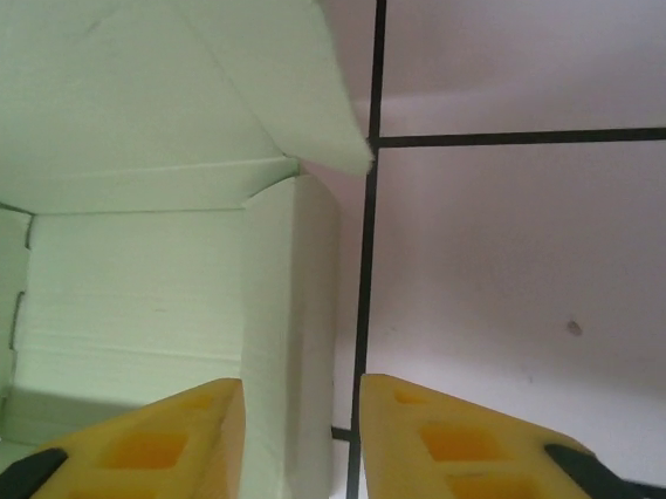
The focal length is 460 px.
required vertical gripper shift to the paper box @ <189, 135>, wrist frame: up by 4 cm
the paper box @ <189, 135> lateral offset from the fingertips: left by 3 cm
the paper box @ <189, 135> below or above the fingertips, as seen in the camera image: above
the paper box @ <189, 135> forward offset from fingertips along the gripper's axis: 5 cm
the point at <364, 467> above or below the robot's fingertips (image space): below
